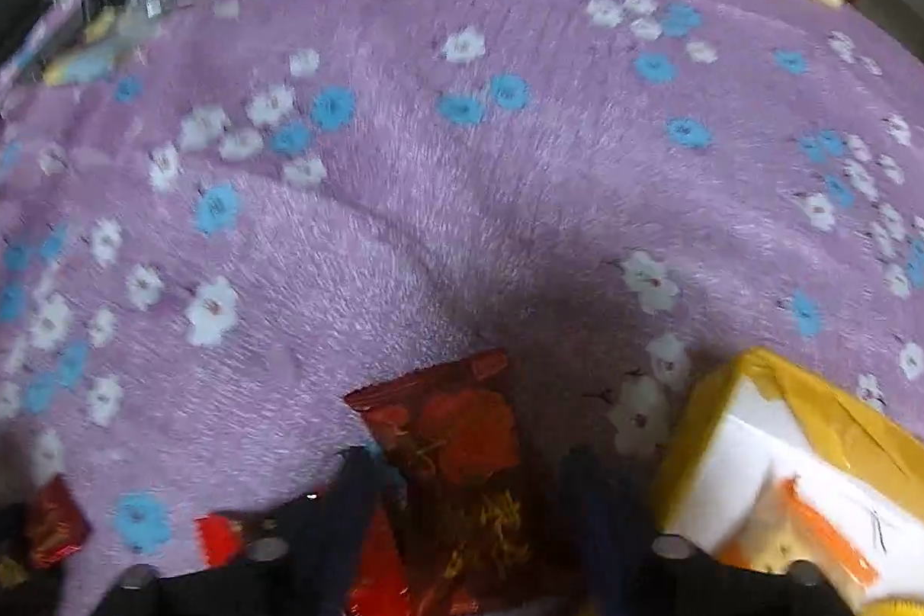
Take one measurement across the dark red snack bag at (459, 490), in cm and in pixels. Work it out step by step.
Real span ≈ 3.7 cm
Opposite edges: (405, 507), (537, 466)
Span in pixels = √((537 − 405)² + (507 − 466)²) = 138 px
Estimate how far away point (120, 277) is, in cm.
16.1
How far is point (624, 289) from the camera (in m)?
0.16
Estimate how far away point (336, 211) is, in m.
0.17
